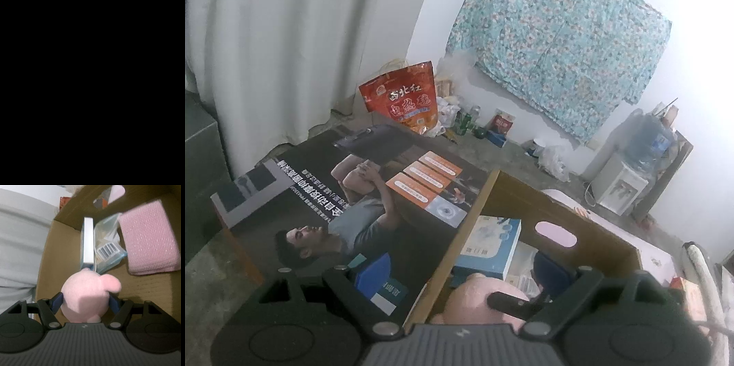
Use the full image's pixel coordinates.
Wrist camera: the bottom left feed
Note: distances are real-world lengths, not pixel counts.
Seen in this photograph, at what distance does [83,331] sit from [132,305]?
54mm

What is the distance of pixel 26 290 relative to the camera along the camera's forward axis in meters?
1.036

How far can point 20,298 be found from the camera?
0.979 metres

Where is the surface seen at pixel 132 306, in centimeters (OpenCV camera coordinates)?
(3.8, 2.8, 8.5)

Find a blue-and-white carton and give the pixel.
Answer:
(88,240)

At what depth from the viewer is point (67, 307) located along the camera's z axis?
12.5 centimetres

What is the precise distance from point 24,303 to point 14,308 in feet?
0.038

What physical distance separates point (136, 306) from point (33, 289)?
1250 mm

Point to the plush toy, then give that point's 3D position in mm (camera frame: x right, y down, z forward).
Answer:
(86,296), at (-5, 25, 120)

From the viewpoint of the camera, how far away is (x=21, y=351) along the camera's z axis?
0.031m

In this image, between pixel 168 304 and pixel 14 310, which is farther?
pixel 168 304

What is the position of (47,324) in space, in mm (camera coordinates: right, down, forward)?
(-27, 31, 56)

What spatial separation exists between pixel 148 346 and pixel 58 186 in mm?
1805

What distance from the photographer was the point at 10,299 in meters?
0.887

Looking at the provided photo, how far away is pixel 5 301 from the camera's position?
0.841 metres

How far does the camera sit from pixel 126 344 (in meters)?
0.042

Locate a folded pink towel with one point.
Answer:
[149,240]

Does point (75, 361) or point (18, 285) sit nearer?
point (75, 361)

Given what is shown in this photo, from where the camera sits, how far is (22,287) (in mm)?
981

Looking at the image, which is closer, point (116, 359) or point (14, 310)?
point (116, 359)
